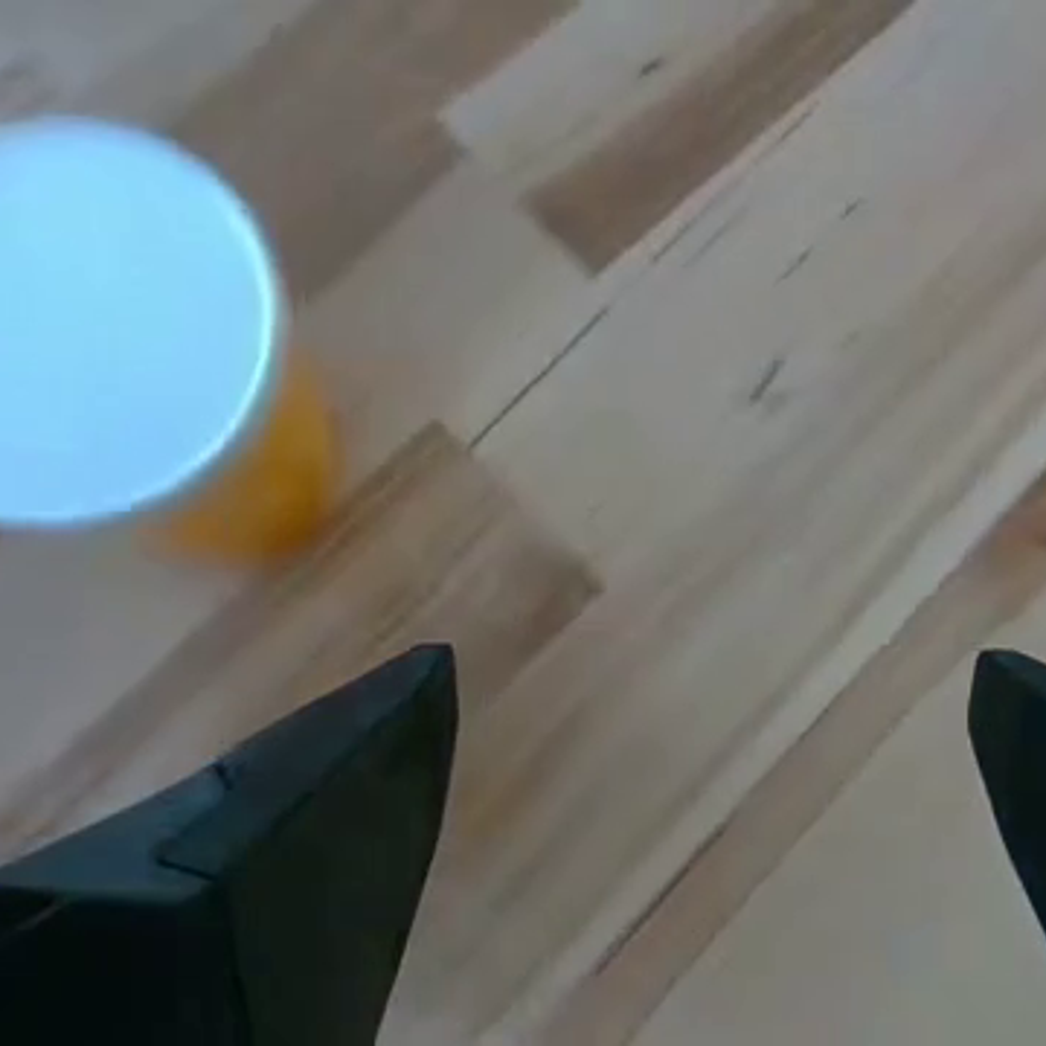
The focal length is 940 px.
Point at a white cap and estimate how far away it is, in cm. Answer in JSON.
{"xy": [47, 323], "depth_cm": 10.1}
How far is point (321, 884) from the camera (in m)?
0.070
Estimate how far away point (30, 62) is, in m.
0.170
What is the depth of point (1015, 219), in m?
0.196
